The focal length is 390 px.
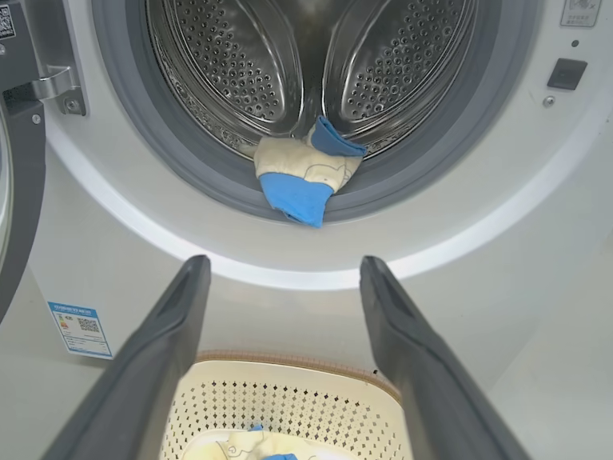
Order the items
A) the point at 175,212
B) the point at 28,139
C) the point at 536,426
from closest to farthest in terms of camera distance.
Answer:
the point at 28,139
the point at 175,212
the point at 536,426

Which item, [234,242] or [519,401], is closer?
[234,242]

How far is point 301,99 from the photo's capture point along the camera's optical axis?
0.399 metres

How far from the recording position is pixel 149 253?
16.66 inches

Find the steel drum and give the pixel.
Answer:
(284,36)

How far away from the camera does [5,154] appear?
0.187 m

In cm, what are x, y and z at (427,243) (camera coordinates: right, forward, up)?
(12.2, 41.0, -1.4)

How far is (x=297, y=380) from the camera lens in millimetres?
489

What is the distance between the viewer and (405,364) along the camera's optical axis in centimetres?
7.7

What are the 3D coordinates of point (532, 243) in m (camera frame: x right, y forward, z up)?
(0.212, 0.381, -0.013)

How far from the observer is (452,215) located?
0.388m

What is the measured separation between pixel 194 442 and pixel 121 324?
0.596 feet

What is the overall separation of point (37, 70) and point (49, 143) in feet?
0.279

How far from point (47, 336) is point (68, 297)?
0.617 feet

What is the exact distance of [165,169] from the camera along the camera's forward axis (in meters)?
0.377

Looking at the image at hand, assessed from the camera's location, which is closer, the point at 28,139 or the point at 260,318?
the point at 28,139

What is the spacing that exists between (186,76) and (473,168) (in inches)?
11.21

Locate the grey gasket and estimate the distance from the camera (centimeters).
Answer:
(125, 92), 32.5 centimeters

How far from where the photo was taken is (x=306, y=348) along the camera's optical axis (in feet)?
1.693
